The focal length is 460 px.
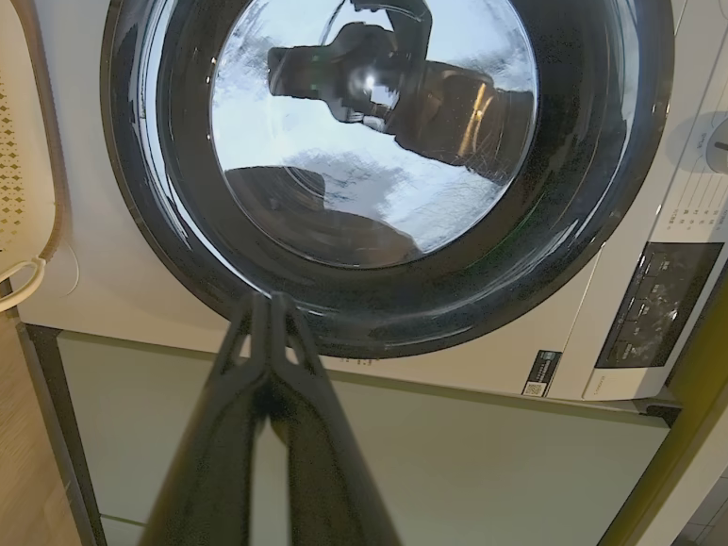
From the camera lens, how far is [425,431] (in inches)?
23.40

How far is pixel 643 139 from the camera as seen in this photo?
407 millimetres

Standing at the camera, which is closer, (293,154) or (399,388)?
(293,154)

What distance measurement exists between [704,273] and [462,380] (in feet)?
0.821

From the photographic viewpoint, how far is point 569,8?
1.253ft

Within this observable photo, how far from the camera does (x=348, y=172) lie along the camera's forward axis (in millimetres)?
464

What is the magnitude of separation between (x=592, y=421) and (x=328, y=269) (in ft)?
1.087

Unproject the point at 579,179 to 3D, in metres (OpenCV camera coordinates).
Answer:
(0.180, -0.080, 0.428)

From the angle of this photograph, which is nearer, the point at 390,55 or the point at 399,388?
the point at 390,55

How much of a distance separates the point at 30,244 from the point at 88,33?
0.229 meters

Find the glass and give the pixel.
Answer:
[374, 112]

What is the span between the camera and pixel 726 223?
471 millimetres

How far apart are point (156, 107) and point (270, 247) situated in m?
0.181

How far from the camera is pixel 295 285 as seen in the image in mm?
482

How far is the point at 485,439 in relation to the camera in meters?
0.591

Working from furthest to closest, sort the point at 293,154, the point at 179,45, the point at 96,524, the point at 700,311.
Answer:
the point at 96,524
the point at 700,311
the point at 293,154
the point at 179,45

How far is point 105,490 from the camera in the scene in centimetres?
73.1

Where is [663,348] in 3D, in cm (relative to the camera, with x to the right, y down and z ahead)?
(30.0, 7.6, 53.6)
